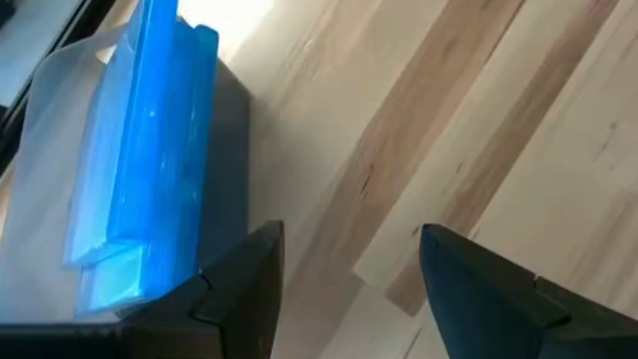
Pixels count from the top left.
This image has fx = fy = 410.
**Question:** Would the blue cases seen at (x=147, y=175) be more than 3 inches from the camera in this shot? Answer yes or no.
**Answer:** yes

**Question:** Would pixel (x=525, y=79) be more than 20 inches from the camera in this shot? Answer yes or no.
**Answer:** no

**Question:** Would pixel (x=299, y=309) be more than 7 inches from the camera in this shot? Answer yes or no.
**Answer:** yes

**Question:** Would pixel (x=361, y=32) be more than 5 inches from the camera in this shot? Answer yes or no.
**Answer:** yes

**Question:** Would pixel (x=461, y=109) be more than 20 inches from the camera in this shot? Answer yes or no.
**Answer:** no

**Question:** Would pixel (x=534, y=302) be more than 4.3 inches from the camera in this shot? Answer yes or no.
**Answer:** no

